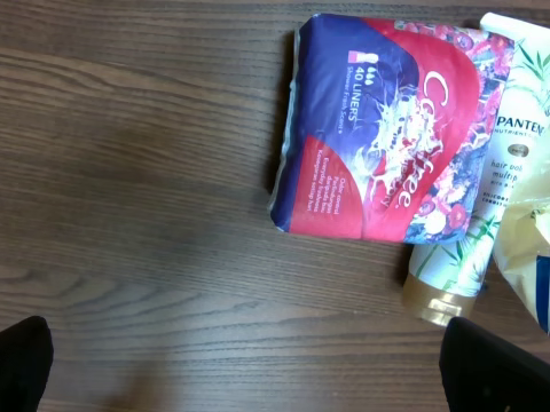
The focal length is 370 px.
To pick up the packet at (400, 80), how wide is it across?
About 12 centimetres

